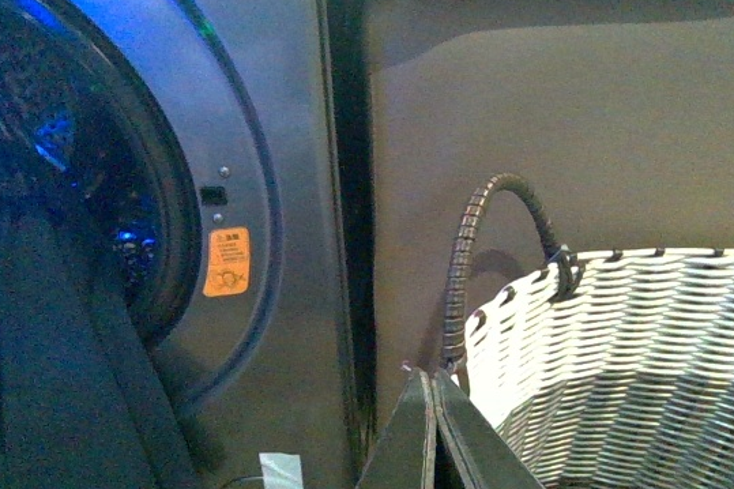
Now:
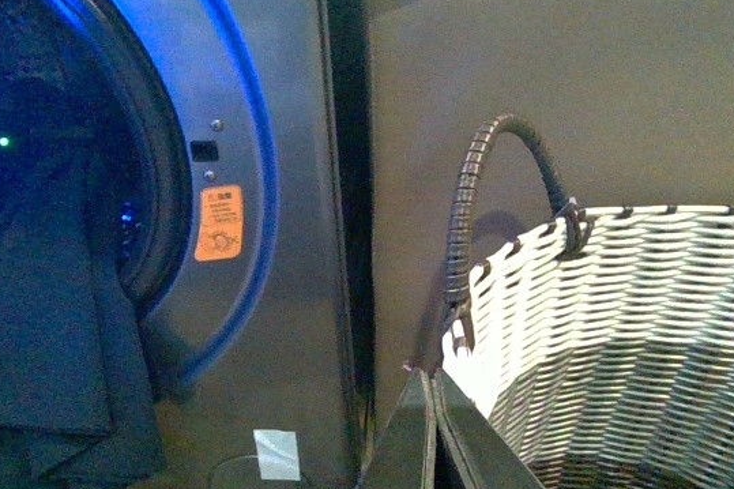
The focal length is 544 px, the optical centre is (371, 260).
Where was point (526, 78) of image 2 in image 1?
[520, 129]
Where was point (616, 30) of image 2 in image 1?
[605, 86]
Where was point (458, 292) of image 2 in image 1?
[454, 348]
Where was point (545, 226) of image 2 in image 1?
[538, 273]
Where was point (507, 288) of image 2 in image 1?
[502, 332]
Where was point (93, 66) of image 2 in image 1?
[107, 116]
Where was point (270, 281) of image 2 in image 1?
[275, 315]
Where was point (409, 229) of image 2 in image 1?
[408, 266]
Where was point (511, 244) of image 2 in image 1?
[505, 292]
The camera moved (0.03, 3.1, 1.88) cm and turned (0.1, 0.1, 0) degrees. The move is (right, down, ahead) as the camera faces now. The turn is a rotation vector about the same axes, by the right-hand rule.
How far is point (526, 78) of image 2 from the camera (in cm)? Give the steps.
Match in image 1: (520, 129)
Lens distortion: small
Corrected for the turn = (520, 129) rotated by (-0.1, -0.1, 0) degrees = (519, 130)
Parallax in y = 130 - 78 = 52 px
Pixels from centre = 130 - 260 = -130 px
Depth = (focal length * move down - pixels from centre * move ahead) / parallax = (544 * 3.1 - (-130) * 1.88) / 52 = (1686.4 - (-244.4)) / 52 = 1930.8 / 52 = 37.1 cm
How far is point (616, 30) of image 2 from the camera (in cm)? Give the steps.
Match in image 1: (605, 86)
Lens distortion: small
Corrected for the turn = (605, 86) rotated by (-0.1, -0.1, 0) degrees = (604, 87)
Parallax in y = 87 - 30 = 57 px
Pixels from centre = 87 - 260 = -173 px
Depth = (focal length * move down - pixels from centre * move ahead) / parallax = (544 * 3.1 - (-173) * 1.88) / 57 = (1686.4 - (-325.24)) / 57 = 2011.64 / 57 = 35.3 cm
